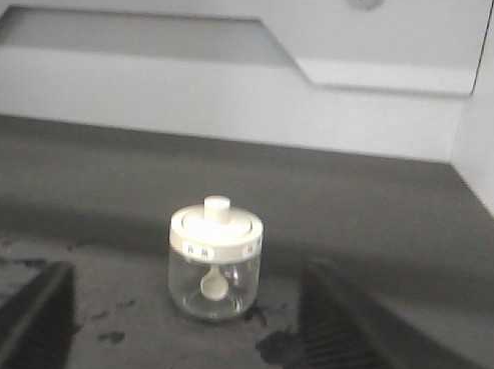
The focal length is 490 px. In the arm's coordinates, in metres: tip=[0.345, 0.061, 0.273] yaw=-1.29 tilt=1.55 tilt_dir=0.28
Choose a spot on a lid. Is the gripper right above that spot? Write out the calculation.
Lid: at (218, 233)
Where the gripper would land: below the picture
Error right in the picture ≈ 0.031 m
Error up in the picture ≈ 0.260 m
Picture right, in the arm's axes = (cos(yaw), sin(yaw)) = (cos(-1.29), sin(-1.29)) = (0.277, -0.961)
Picture up, in the arm's axes = (-sin(yaw), cos(yaw)) = (0.961, 0.277)
Move = error right × picture right + error up × picture up = 0.031 × (0.277, -0.961) + 0.260 × (0.961, 0.277) = (0.258, 0.042) m
Target = tip + move = (0.345, 0.061) + (0.258, 0.042) = (0.603, 0.103) m
Distance to move = √(0.258² + 0.042²) = 0.261 m
Lined up (within 0.02 m)? 0.261 ≥ 0.02, so no
